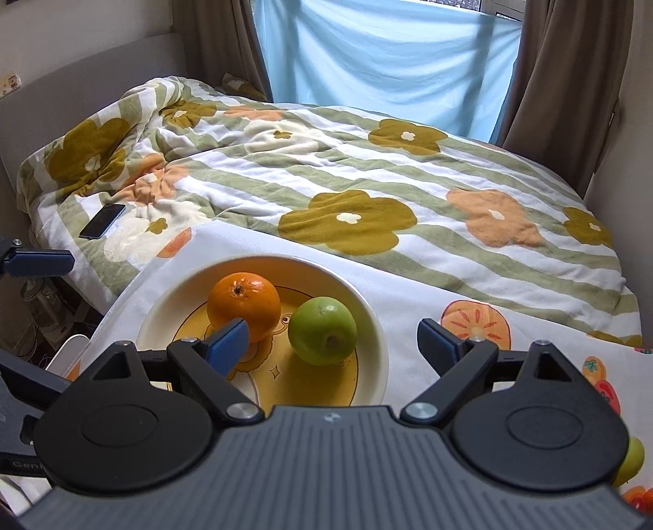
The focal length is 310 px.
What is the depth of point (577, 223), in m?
0.74
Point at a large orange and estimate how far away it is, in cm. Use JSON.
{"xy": [243, 295], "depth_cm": 22.2}
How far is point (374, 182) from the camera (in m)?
0.79
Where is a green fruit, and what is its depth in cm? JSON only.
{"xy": [323, 332], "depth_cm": 21.0}
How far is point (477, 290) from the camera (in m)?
0.56
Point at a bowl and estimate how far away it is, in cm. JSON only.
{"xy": [268, 374], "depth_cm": 22.7}
